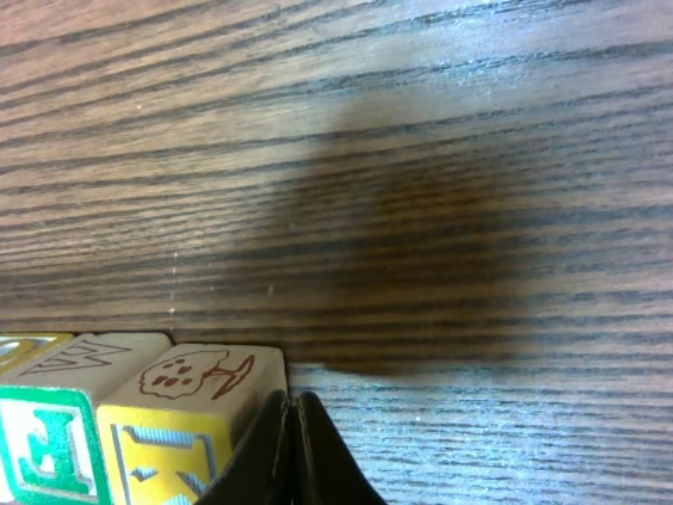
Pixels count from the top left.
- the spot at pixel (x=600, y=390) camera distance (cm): 9.9
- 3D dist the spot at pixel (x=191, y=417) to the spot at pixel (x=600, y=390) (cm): 8.3
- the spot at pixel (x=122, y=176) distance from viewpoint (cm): 10.8
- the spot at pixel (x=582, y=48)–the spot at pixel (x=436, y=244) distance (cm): 4.4
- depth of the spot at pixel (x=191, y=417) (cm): 8.0
